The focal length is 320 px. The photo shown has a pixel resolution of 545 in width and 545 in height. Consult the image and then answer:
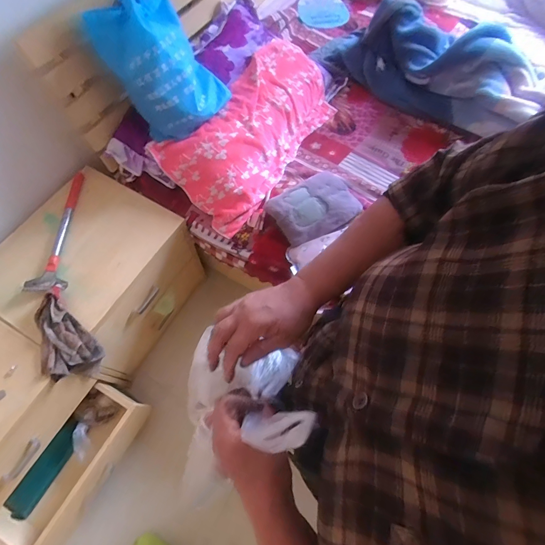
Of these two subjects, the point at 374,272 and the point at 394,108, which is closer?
the point at 374,272

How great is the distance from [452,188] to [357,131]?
982 millimetres

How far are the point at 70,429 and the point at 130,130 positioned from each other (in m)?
0.98

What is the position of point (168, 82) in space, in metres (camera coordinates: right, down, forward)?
(-0.271, -0.493, 0.846)

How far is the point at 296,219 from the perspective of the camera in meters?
0.94

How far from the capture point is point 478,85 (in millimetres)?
1076

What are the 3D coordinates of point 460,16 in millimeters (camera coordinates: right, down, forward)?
(825, -1124, 1431)

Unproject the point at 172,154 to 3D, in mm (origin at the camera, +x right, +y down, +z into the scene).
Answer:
(-292, -342, 948)

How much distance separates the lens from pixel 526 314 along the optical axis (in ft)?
0.56

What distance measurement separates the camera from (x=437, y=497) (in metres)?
0.17

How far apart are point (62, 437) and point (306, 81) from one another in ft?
4.64

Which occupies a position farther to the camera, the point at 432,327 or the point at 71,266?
the point at 71,266

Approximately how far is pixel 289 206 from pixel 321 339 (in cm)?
61.5

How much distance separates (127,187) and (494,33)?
125.0 cm

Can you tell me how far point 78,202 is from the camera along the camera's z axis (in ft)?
3.23

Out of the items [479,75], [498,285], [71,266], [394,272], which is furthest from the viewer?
[479,75]

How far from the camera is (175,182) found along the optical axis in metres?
0.99

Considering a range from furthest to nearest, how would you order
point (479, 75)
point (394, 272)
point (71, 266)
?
point (479, 75) → point (71, 266) → point (394, 272)

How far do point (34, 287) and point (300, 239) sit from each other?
0.73m

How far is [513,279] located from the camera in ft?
0.61

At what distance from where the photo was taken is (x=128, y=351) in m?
1.12

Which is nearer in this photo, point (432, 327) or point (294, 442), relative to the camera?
point (432, 327)

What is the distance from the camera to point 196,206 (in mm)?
1010
